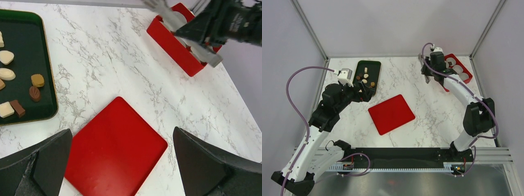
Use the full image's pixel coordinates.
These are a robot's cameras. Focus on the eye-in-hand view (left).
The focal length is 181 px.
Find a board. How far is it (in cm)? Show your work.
Pixel: (111, 160)
Edge pixels: (80, 193), (148, 124)
Apparent span = √((148 − 80)² + (193 − 124)²) = 97 px
Real span ≈ 24.7 cm
Depth = focal length × real span / apparent span = 181 × 24.7 / 97 = 46.1 cm
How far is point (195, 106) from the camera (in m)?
0.62
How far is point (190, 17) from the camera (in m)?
0.72
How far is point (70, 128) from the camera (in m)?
0.43
